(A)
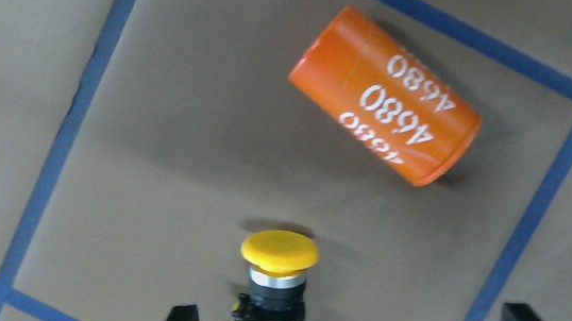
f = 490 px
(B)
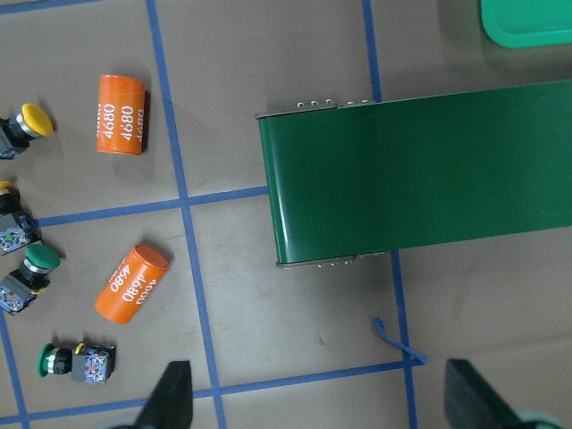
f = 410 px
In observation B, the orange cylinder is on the left.
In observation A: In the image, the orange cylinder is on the right.
